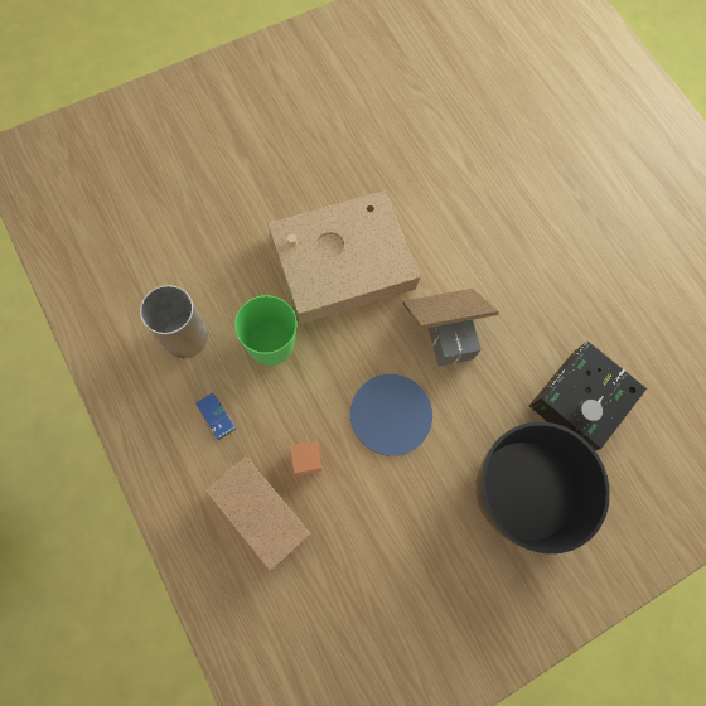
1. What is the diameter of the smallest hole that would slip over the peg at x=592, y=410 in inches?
1.0 inches.
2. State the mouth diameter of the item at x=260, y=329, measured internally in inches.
2.7 inches.
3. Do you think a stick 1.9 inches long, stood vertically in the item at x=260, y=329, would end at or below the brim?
Yes.
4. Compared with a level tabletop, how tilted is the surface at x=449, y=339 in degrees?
0 degrees.
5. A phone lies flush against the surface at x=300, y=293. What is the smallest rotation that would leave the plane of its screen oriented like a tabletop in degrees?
1 degree.
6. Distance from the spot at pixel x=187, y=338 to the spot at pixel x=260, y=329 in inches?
4.1 inches.
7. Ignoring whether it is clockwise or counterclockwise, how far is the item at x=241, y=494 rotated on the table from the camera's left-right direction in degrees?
48 degrees.
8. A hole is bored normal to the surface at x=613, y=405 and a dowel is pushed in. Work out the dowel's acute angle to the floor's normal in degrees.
0 degrees.
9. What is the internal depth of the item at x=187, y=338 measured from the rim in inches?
3.8 inches.
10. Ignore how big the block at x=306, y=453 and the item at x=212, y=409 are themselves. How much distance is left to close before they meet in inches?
2.8 inches.
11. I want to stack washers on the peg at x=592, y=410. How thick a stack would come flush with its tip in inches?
0.7 inches.
